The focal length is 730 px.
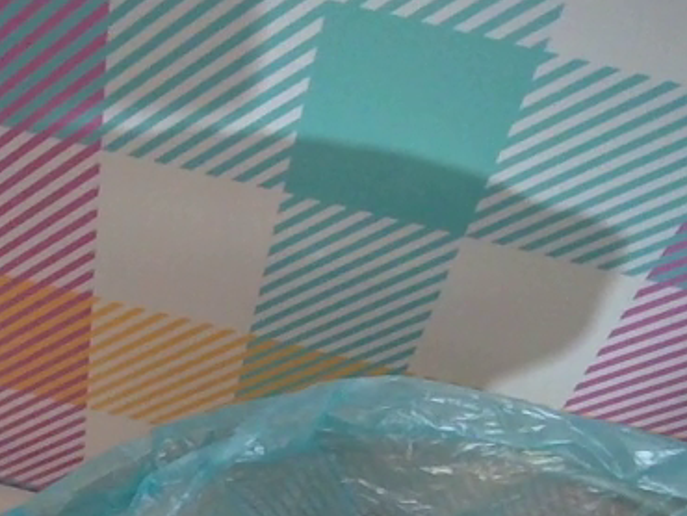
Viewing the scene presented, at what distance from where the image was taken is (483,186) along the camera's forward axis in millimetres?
339

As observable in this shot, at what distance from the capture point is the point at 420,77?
31.4cm

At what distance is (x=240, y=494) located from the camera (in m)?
0.166

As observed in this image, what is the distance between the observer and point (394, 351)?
39.2 cm

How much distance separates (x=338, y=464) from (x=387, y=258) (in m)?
0.187

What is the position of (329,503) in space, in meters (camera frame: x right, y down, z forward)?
(-0.004, 0.065, 0.190)

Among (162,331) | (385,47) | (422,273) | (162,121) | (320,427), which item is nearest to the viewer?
(320,427)

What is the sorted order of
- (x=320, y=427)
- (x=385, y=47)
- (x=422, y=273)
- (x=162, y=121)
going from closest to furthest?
(x=320, y=427)
(x=385, y=47)
(x=162, y=121)
(x=422, y=273)

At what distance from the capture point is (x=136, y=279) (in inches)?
14.77

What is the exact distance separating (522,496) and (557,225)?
17.6 centimetres

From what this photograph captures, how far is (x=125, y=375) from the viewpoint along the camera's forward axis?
1.350 feet

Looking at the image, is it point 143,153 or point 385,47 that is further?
point 143,153

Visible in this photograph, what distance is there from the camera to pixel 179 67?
1.033 ft

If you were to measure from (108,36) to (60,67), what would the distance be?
1.10 inches

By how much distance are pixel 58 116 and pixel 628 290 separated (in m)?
0.279

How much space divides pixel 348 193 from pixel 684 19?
0.473ft

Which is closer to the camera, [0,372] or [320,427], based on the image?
[320,427]

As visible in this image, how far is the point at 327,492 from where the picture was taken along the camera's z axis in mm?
187

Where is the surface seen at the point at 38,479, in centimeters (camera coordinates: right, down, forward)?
(-20.9, 15.1, 46.6)

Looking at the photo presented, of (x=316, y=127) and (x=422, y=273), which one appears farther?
(x=422, y=273)

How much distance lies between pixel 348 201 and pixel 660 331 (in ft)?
0.551

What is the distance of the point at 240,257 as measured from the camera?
1.198ft

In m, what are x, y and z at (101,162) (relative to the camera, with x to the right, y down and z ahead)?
(-0.115, -0.046, 0.340)
